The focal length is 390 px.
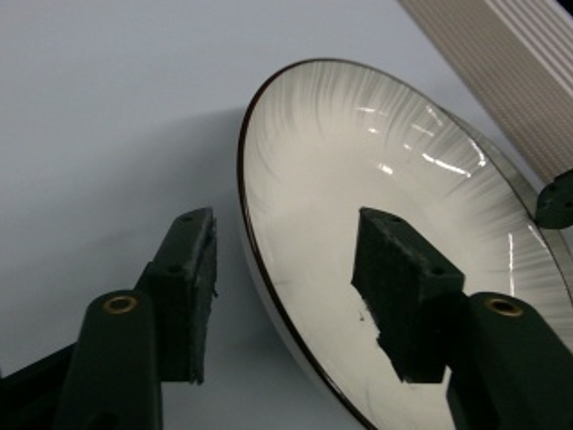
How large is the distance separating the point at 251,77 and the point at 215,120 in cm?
4.7

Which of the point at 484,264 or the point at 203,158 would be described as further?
the point at 484,264

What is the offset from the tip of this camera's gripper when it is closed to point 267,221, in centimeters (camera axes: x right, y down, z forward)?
(-0.8, -0.5, 6.0)

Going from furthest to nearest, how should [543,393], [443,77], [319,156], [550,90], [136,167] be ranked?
1. [550,90]
2. [443,77]
3. [319,156]
4. [136,167]
5. [543,393]

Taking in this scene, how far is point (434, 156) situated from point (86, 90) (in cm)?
20.0

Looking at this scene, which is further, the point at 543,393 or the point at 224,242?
the point at 224,242

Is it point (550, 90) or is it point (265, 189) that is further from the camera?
point (550, 90)

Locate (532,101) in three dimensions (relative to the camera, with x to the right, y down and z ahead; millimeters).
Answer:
(230, -107, 385)

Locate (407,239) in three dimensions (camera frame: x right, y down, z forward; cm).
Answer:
(2.6, 0.5, 8.9)

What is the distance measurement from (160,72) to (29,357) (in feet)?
0.526

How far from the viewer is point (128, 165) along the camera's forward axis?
0.185 meters

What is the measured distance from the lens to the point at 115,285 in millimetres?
160

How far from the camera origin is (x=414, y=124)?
23.6 centimetres

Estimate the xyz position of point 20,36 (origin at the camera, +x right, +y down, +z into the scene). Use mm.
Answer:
(-138, -93, 189)

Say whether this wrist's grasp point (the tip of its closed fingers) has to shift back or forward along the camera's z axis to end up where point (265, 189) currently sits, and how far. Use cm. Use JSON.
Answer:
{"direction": "forward", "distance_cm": 6.1}

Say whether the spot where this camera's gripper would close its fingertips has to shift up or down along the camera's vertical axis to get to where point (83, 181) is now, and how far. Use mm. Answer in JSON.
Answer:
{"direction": "up", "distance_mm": 23}

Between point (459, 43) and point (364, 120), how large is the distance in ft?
0.740

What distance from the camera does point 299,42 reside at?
0.933 feet

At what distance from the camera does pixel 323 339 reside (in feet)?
0.532

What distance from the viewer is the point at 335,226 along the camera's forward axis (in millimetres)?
201

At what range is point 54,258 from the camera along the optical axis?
0.153 metres

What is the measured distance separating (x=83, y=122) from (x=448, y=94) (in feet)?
0.925

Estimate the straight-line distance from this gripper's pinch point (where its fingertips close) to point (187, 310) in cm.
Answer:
4.6

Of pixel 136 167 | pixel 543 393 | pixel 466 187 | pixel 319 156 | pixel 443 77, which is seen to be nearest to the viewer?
pixel 543 393

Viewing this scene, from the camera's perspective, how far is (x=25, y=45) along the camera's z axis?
0.618ft

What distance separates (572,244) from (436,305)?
28.0 cm

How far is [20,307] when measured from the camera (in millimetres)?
140
